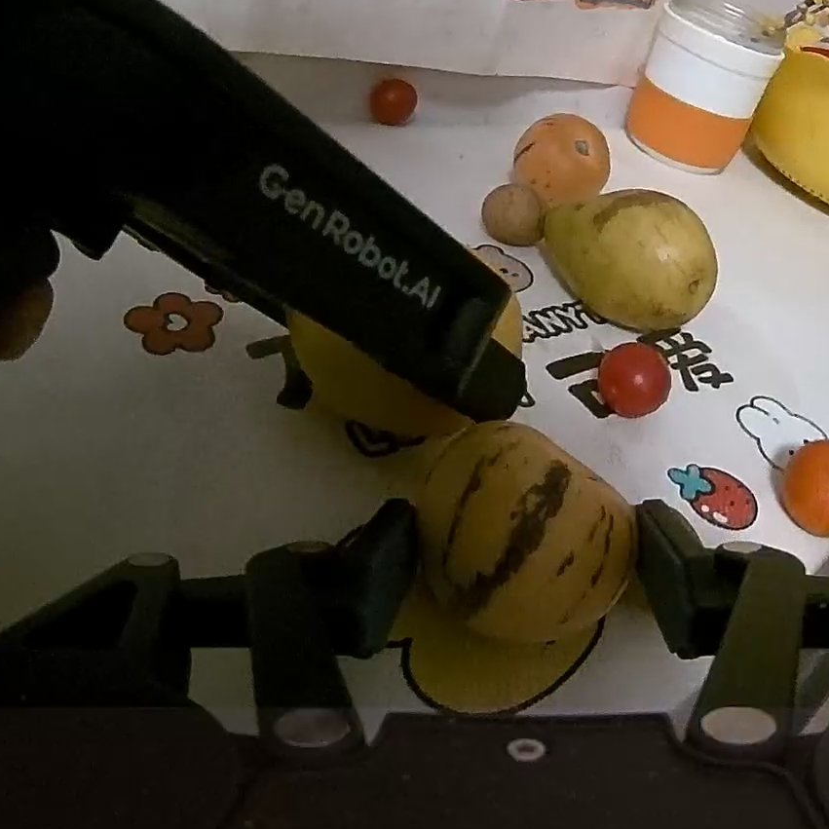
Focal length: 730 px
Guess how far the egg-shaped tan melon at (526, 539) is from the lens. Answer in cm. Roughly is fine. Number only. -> 12
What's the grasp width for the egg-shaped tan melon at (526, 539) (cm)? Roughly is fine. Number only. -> 4
